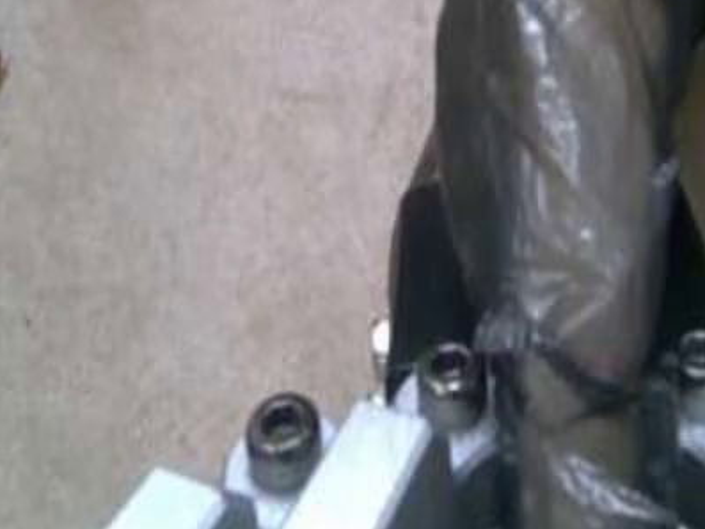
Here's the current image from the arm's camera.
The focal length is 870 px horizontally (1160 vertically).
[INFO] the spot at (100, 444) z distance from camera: 48.3cm
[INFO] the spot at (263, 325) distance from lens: 51.7cm
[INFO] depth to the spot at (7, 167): 55.5cm
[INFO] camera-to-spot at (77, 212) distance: 54.5cm
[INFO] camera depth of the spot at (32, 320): 51.1cm
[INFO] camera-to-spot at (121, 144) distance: 56.8cm
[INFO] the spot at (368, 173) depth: 56.6cm
